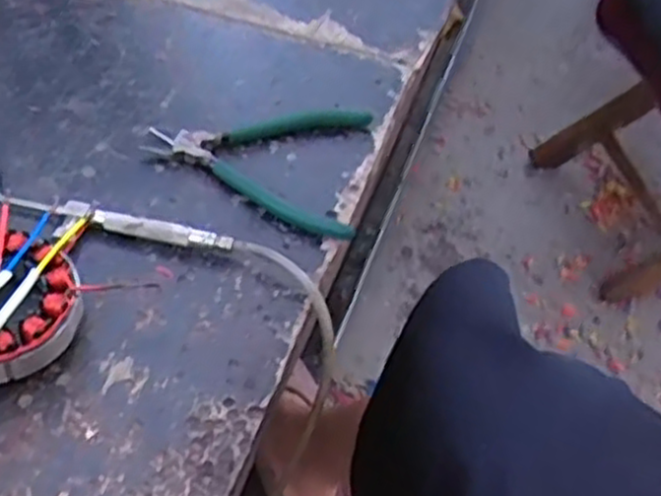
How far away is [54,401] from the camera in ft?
1.238

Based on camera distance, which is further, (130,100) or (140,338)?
(130,100)

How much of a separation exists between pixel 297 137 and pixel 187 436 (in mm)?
241

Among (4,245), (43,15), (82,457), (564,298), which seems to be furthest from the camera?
(564,298)

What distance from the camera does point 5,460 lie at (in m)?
0.352

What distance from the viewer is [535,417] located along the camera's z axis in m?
0.391

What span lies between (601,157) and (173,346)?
1099 mm

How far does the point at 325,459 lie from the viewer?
693 millimetres

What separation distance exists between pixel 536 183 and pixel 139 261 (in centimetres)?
105.0

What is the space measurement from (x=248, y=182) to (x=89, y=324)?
0.143m

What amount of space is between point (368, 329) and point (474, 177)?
39.9 cm

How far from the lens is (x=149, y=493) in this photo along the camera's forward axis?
352mm

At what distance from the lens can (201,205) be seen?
0.491m

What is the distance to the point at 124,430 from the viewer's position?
37.2cm

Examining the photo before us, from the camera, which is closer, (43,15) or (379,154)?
(379,154)

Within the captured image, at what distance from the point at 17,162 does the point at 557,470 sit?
1.193ft

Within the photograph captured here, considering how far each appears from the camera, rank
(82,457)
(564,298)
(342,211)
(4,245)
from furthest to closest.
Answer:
(564,298) → (342,211) → (4,245) → (82,457)

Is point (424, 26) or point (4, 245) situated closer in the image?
point (4, 245)

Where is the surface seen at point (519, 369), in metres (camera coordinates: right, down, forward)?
(0.094, 0.061, 0.409)

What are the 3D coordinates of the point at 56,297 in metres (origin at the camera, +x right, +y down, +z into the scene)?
(-0.140, 0.025, 0.385)

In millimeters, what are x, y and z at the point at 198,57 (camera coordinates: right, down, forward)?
(-101, -146, 590)

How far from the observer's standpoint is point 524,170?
1.393 metres

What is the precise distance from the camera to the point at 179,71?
1.888 ft
